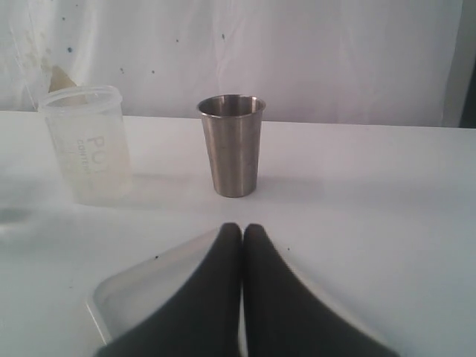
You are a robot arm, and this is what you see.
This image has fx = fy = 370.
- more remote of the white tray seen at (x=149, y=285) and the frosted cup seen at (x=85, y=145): The frosted cup
